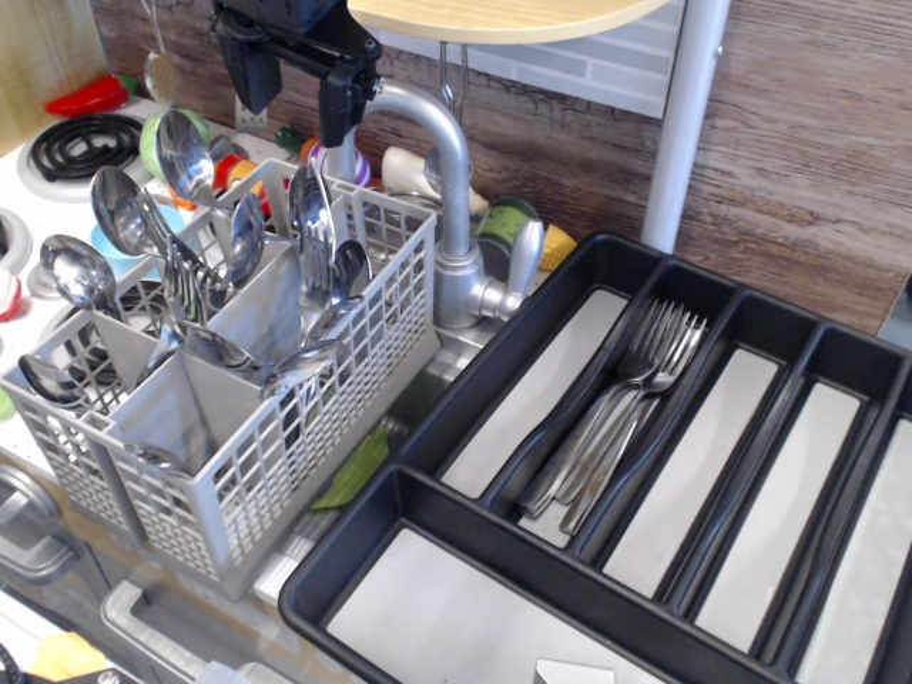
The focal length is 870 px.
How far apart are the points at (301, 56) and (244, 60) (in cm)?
3.4
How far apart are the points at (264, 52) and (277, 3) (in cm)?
4.4
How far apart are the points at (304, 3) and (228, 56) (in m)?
0.066
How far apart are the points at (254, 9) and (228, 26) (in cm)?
2.1
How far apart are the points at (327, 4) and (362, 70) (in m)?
0.035
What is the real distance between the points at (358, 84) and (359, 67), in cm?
0.9
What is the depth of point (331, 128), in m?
0.463
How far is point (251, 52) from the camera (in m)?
0.459
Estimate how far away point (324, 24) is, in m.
0.432
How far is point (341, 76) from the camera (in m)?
0.433
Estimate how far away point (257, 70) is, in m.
0.472
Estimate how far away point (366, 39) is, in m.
0.428
